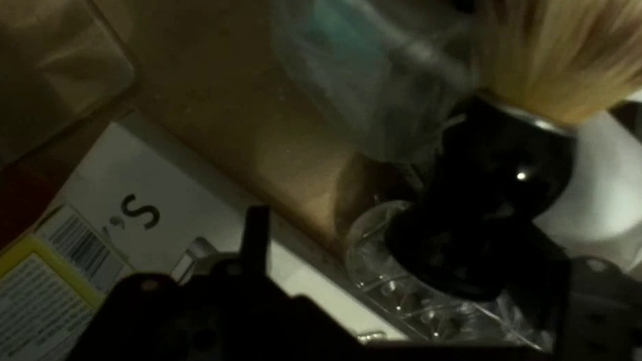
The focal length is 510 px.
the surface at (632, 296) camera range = 12 centimeters
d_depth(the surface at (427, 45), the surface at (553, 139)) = 3 centimeters
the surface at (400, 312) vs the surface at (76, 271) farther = the surface at (400, 312)
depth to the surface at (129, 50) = 18 centimeters
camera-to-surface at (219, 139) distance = 19 centimeters
